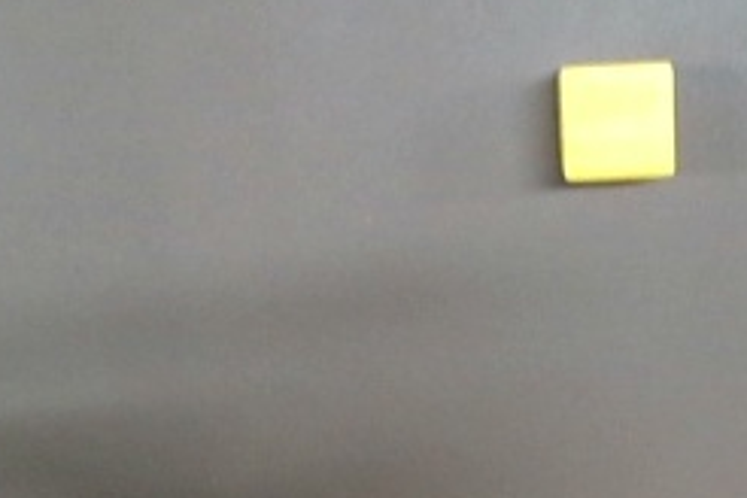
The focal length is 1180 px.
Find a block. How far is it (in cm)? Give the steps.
Pixel: (617, 104)
Edge pixels: (614, 62), (620, 180)
Apparent size = √((620 - 614)² + (180 - 62)²) = 118 px
Physical size ≈ 5.2 cm
Distance from the camera = focal length · physical size / apparent size = 1180 · 5.2 / 118 = 52.0 cm
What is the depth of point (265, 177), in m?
0.569
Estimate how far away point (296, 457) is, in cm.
59.8
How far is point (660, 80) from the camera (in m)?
0.517
